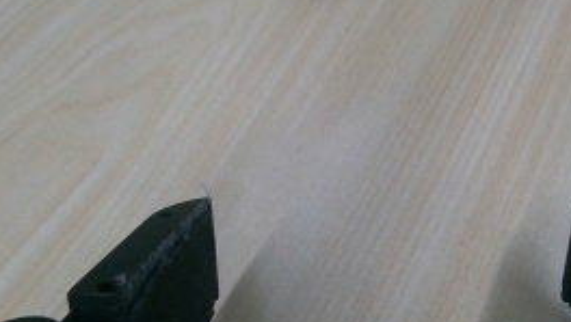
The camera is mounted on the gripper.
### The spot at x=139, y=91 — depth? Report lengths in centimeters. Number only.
14.8

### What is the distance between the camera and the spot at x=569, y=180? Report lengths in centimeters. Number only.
11.2

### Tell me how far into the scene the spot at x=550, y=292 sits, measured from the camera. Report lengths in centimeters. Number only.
9.9

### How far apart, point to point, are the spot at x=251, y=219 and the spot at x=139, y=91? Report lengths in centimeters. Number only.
5.6

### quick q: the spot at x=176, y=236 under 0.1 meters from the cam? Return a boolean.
true

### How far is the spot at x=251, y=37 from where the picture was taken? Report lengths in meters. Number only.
0.153

